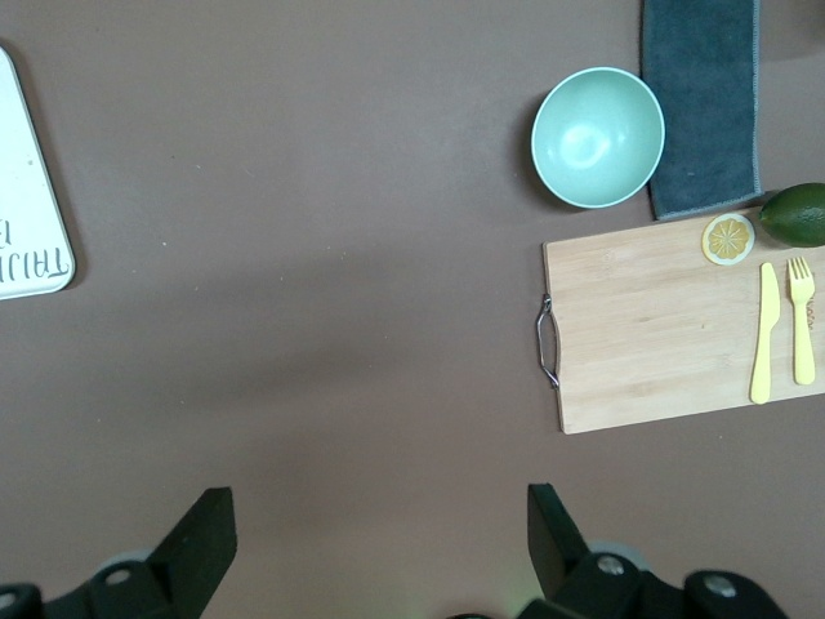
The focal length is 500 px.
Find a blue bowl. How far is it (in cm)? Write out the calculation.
Position in the image: (597, 141)
Edges: (540, 108), (655, 165)
Apparent span = √((655 − 540)² + (165 − 108)²) = 128 px
True span ≈ 13.1 cm
Depth = focal length × true span ÷ apparent span = 500 × 13.1 ÷ 128 = 51.2 cm
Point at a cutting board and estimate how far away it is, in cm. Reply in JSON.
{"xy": [658, 323], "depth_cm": 57.9}
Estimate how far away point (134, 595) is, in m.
0.097
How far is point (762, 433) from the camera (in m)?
0.624
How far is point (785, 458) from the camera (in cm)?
63.2
